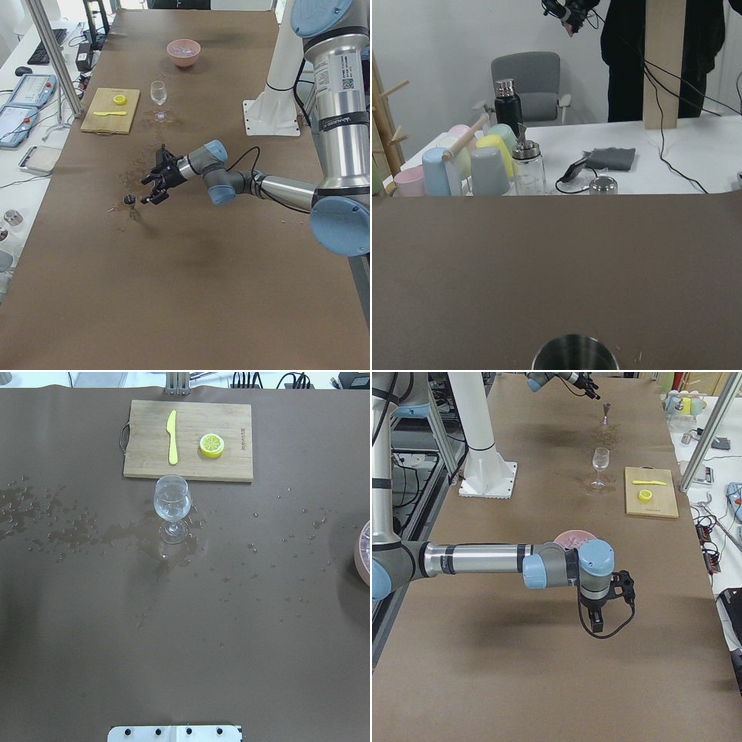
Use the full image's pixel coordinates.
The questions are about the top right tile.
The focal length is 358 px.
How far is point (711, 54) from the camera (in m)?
1.22
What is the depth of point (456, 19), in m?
2.31
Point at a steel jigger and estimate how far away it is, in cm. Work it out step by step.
Pixel: (575, 353)
Edge pixels: (538, 351), (610, 351)
Size in the image = 610 − 538 = 72 px
Real size ≈ 6.7 cm
Depth = focal length × real size / size in the image = 358 × 6.7 / 72 = 33.3 cm
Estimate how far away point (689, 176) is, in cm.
81.9
